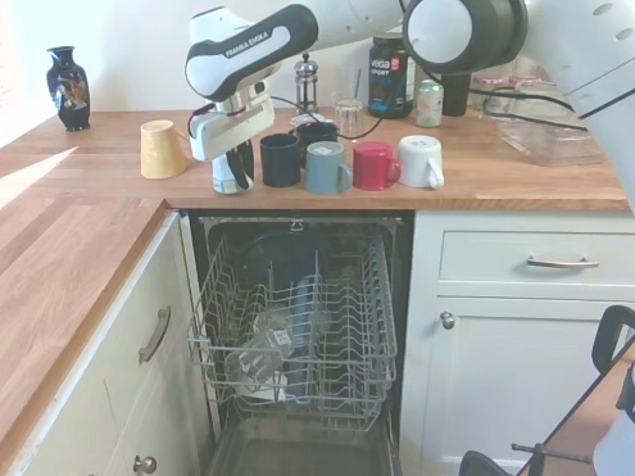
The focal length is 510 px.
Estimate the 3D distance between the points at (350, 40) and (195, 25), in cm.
31.1
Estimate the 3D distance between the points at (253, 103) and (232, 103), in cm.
6.4
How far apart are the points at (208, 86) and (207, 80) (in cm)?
1.1
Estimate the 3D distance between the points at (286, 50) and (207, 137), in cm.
28.7
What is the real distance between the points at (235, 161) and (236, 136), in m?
0.051
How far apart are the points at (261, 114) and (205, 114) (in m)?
0.133
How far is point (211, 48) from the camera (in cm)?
77.4
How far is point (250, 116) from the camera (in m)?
1.003
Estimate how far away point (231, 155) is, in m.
1.002
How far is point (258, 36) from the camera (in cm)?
71.1
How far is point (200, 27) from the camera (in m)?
0.881
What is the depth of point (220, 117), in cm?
94.6
